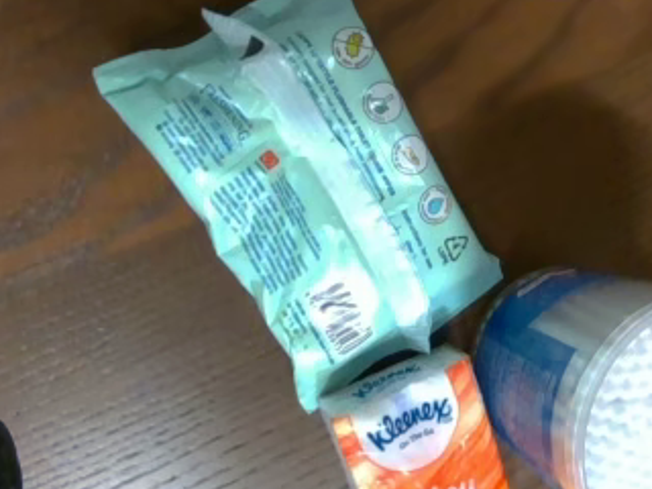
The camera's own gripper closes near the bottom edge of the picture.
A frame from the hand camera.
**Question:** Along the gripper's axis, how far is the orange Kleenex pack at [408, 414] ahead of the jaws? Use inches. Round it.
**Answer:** ~4 in

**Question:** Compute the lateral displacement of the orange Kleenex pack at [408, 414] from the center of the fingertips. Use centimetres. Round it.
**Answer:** right 2 cm

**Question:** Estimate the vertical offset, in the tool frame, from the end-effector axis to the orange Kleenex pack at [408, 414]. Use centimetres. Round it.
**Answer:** down 7 cm

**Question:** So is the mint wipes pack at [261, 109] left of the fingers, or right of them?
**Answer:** left

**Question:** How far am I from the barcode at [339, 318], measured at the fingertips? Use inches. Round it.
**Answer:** ~5 in

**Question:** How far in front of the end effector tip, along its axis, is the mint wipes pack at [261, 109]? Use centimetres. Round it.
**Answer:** ~13 cm

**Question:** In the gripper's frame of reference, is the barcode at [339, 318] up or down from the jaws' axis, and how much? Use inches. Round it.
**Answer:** down 2 in

